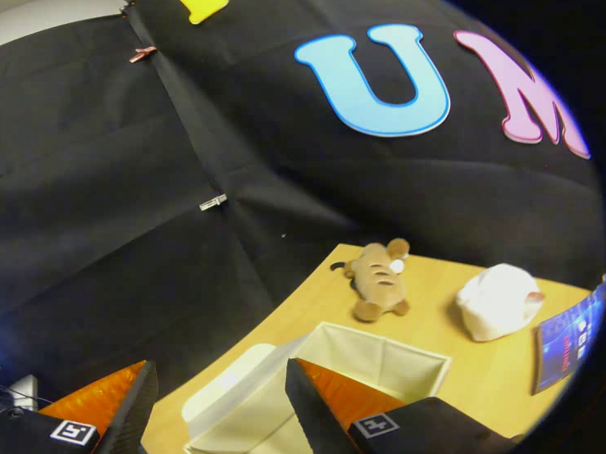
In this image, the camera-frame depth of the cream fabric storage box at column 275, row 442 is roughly 29 centimetres.
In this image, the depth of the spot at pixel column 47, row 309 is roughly 46 centimetres.
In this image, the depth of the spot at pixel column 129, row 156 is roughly 69 centimetres.
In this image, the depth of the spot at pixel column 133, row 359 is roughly 65 centimetres.
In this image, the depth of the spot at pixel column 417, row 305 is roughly 53 centimetres.
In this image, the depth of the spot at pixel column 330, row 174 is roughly 77 centimetres.
